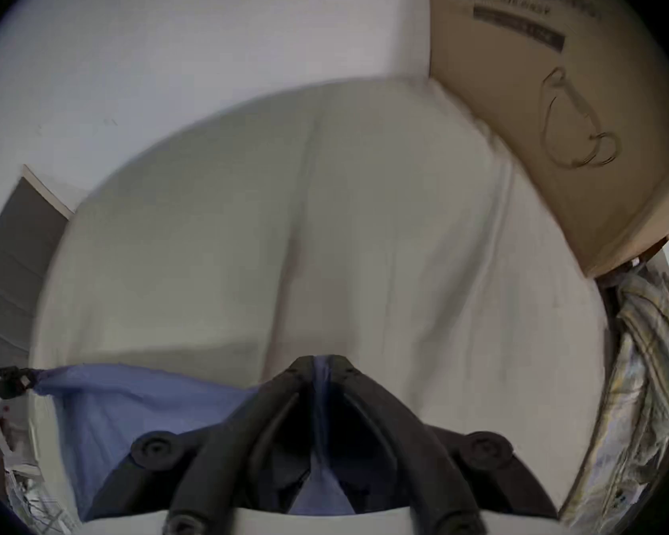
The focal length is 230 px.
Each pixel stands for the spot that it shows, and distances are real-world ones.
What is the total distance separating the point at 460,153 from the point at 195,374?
409mm

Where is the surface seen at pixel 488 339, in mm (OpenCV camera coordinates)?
(130, 61, 157)

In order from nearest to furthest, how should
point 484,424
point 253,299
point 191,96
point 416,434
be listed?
point 416,434 → point 484,424 → point 253,299 → point 191,96

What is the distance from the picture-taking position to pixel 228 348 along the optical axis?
0.601 ft

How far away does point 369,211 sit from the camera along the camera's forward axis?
0.23 m

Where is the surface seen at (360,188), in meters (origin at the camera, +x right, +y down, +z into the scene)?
(0.030, -0.088, 0.244)

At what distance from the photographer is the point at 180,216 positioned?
0.896ft

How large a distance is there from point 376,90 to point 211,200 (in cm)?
39.3

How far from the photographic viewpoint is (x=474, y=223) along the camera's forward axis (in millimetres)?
206

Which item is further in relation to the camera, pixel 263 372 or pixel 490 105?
pixel 490 105

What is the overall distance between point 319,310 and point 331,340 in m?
0.03

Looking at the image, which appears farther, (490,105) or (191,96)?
(191,96)

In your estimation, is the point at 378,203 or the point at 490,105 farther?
the point at 490,105

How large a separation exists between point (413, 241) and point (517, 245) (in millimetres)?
121

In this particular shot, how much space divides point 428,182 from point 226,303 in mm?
256

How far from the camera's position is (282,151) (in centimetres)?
29.9

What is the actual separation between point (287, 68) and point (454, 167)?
1.491 feet

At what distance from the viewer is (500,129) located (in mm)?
266

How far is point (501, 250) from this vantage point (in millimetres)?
190

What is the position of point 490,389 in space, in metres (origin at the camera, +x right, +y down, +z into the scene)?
(0.128, 0.099, 0.139)

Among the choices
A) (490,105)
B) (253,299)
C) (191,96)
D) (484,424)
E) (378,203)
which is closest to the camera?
(484,424)

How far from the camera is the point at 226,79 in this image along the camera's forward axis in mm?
381

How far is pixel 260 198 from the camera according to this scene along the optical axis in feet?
0.85
